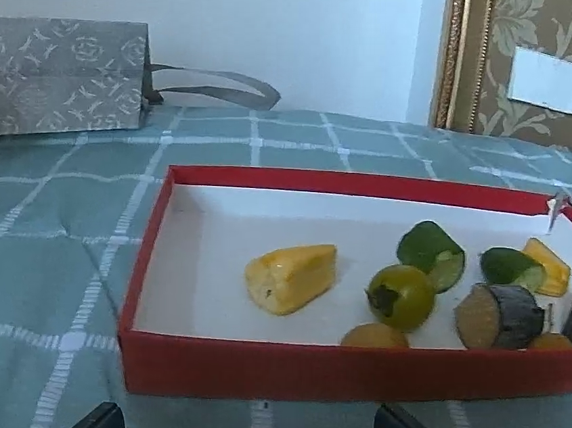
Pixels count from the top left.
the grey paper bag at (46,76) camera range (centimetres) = 46.6
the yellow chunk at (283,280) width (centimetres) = 3.2
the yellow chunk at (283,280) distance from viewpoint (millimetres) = 244
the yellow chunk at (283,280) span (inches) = 1.9
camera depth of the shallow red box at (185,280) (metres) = 0.278
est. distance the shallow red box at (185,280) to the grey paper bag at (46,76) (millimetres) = 339
